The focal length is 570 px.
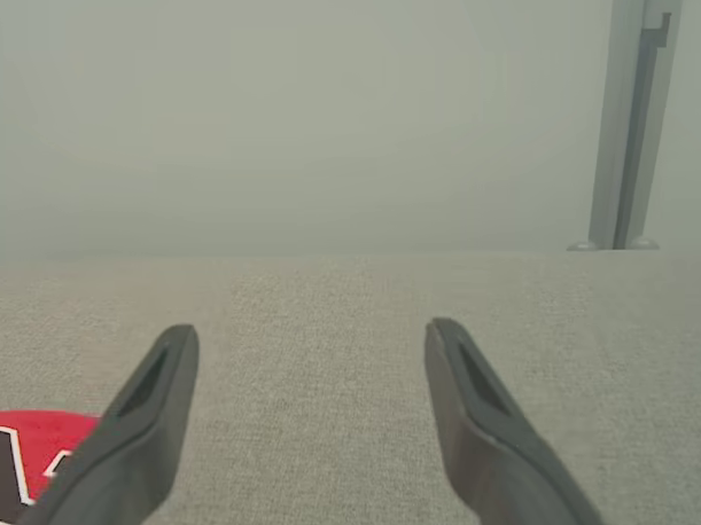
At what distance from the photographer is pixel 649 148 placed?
69.1cm

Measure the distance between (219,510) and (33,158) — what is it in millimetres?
773

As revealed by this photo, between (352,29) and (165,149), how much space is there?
0.303m

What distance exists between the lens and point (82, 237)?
869 millimetres

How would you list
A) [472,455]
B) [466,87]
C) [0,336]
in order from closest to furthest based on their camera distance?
[472,455], [0,336], [466,87]

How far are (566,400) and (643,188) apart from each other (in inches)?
20.51

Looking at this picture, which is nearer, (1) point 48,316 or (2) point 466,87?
(1) point 48,316

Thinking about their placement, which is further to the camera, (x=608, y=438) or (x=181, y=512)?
(x=608, y=438)

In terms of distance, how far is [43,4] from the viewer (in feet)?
2.358

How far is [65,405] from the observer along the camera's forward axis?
0.981ft

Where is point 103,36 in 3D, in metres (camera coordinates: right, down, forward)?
(-0.323, -0.296, 0.726)

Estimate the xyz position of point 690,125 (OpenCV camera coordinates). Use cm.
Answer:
(38.1, -15.4, 67.3)

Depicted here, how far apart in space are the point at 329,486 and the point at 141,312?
0.218 metres

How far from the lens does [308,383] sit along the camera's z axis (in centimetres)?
30.2

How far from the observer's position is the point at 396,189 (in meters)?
0.757

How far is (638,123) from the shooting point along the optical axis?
683 mm

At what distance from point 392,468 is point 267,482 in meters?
0.055

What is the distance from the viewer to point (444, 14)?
25.98 inches

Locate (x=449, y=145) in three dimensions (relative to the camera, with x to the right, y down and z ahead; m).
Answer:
(0.120, -0.145, 0.722)

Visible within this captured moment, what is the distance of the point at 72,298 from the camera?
0.427m

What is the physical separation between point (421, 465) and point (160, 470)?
18.6 cm

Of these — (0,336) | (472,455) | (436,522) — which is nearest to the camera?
(472,455)

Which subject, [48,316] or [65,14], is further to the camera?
[65,14]
